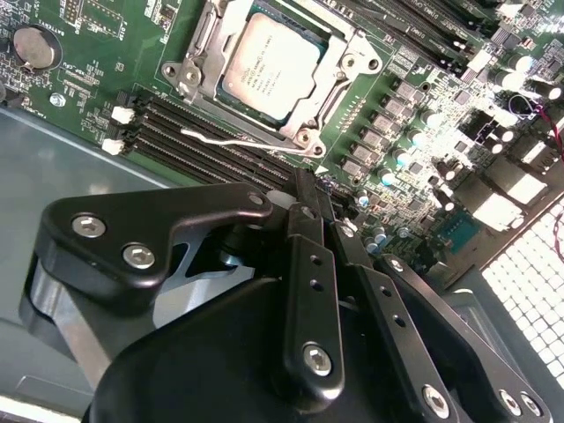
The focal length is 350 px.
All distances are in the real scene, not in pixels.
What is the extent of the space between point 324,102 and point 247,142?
1.99 inches

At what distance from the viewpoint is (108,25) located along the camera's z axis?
0.587ft

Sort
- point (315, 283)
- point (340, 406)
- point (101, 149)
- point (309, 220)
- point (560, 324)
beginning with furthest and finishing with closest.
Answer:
point (101, 149)
point (560, 324)
point (309, 220)
point (315, 283)
point (340, 406)

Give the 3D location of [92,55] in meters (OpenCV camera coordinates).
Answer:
(-0.102, -0.083, 0.186)

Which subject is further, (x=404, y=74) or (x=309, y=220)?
(x=404, y=74)

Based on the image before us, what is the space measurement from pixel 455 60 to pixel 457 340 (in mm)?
139

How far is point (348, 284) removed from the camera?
10.0cm

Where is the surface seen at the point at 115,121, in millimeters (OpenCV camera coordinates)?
(-90, -48, 189)

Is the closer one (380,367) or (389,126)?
(380,367)

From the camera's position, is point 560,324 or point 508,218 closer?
point 560,324

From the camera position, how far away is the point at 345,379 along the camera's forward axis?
6.9 cm

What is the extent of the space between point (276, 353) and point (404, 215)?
18.8 centimetres

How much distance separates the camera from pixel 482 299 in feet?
0.649

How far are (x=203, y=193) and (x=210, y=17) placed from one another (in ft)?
0.373

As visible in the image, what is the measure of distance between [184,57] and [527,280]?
0.699ft

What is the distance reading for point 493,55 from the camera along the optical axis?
0.181 meters

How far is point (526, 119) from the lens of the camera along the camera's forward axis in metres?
0.197

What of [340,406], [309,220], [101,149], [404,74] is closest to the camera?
[340,406]

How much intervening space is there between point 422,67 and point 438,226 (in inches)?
4.17

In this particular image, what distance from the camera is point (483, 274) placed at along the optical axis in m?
0.205

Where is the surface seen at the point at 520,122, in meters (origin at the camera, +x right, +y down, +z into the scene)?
(0.138, -0.050, 0.198)

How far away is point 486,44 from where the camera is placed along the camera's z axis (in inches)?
6.41

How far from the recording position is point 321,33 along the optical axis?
0.176 meters
